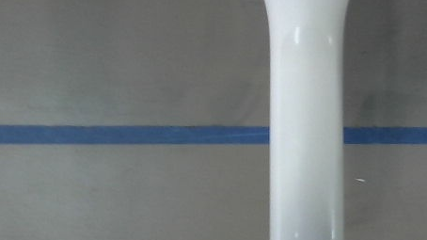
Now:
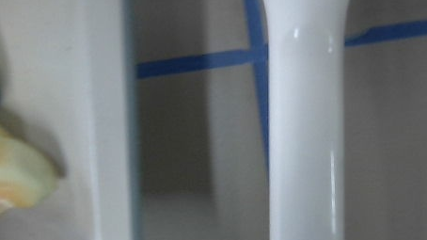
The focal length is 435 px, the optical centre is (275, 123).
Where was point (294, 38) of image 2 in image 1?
moved
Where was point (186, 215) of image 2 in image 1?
out of view
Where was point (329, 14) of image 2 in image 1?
moved
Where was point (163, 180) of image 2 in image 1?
out of view
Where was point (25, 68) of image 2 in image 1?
out of view
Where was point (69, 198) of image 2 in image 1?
out of view
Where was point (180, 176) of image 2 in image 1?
out of view
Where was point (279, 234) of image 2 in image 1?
moved
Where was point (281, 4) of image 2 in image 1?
moved
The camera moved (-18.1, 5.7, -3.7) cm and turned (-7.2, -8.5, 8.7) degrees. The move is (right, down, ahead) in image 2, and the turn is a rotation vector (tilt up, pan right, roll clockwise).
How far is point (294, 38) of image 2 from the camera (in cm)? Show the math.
In image 1: it moved, so can't triangulate
Estimated depth ≈ 12.9 cm
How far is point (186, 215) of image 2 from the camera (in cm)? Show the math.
In image 1: out of view, so can't triangulate
Estimated depth ≈ 32.2 cm
